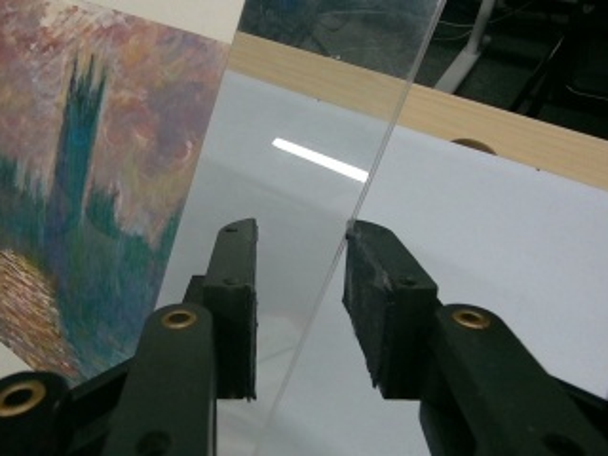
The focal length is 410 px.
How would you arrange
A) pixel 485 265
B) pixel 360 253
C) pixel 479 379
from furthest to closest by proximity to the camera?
pixel 485 265 > pixel 360 253 > pixel 479 379

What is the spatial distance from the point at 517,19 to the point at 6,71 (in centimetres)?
215.8

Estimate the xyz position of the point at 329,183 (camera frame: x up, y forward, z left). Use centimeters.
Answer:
(1.4, 12.7, -0.7)

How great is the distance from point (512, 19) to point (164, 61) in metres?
2.130

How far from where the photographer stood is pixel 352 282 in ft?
0.333

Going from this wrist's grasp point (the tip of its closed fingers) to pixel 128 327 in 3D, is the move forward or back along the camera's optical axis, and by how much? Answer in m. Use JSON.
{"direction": "forward", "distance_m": 0.036}

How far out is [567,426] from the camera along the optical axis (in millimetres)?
52

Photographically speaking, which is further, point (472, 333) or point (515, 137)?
point (515, 137)

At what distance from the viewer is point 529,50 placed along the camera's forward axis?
170.6cm

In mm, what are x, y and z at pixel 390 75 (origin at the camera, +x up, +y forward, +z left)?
(43, 118, -24)

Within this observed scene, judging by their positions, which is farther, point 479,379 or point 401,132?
point 401,132

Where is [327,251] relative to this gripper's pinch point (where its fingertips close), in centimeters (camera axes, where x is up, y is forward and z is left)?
(-0.1, 1.3, -0.8)

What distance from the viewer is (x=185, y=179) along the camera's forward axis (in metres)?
0.137

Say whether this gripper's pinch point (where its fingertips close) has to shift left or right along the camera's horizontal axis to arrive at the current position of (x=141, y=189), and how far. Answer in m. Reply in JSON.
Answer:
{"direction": "left", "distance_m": 0.056}

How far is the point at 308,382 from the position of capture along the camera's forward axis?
0.810 ft

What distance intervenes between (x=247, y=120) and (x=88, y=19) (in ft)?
0.230

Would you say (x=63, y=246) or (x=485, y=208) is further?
(x=485, y=208)

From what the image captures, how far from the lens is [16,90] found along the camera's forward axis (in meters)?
0.148

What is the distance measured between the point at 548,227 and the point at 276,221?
269 millimetres

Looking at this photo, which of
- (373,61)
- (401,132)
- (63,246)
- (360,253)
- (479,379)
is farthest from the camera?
(401,132)

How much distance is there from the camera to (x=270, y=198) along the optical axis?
0.131 metres

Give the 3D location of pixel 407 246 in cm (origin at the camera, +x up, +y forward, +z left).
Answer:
(-1.3, 31.0, -7.5)

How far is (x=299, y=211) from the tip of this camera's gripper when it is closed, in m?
0.020

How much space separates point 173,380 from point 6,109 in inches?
6.03

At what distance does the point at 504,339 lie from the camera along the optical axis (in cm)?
6.8

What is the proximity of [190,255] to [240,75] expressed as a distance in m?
0.061

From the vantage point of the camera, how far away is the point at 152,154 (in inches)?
5.45
